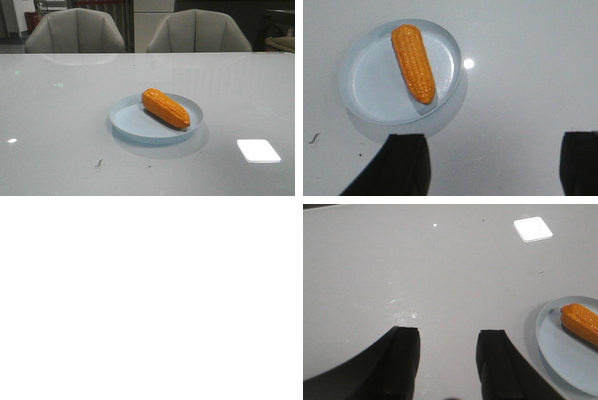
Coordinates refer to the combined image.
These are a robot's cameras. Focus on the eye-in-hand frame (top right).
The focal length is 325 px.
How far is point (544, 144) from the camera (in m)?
0.43
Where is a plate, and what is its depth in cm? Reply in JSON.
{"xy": [377, 84], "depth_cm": 49.2}
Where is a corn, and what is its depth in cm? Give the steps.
Pixel: (414, 63)
Endpoints: (400, 68), (429, 60)
Apparent size = sqrt((429 - 400)**2 + (68 - 60)**2) = 30 px
Actual size ~ 4.1 cm
Depth = focal length * actual size / apparent size = 325 * 4.1 / 30 = 44.4 cm
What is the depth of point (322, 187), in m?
0.43
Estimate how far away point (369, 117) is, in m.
0.47
